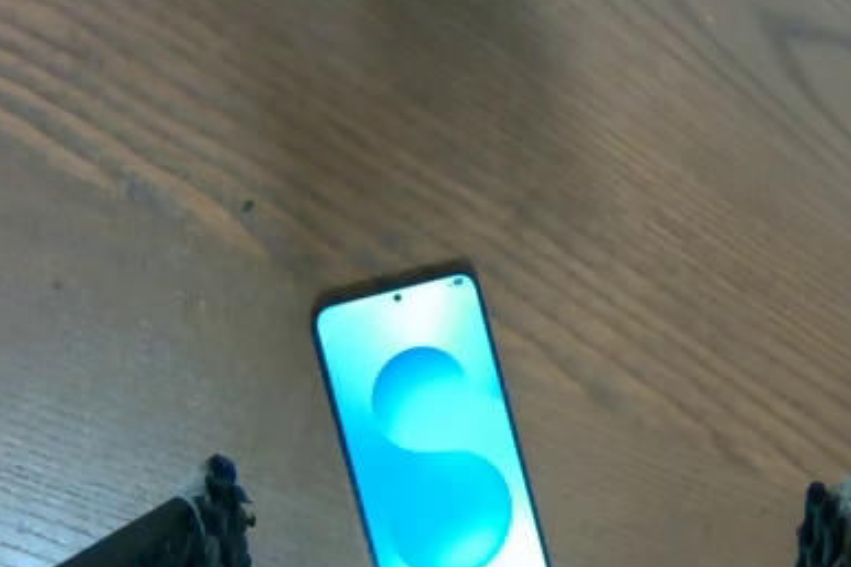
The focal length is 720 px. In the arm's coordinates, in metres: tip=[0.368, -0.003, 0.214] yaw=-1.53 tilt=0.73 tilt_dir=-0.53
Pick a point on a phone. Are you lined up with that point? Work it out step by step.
Phone: pixel (406, 354)
Spot straight below the gripper: (292, 429)
Error right in the image ~ 0.044 m
Error up in the image ~ 0.031 m
Image right, in the arm's axes = (cos(yaw), sin(yaw)) = (cos(-1.53), sin(-1.53)) = (0.041, -0.999)
Image up, in the arm's axes = (-sin(yaw), cos(yaw)) = (0.999, 0.041)
Move = error right * image right + error up * image up = 0.044 * (0.041, -0.999) + 0.031 * (0.999, 0.041) = (0.033, -0.043) m
Target = tip + move = (0.368, -0.003) + (0.033, -0.043) = (0.401, -0.046) m
Length of the move = sqrt(0.033**2 + (-0.043)**2) = 0.054 m
Lined up (within 0.02 m)? 0.054 >= 0.02, so no
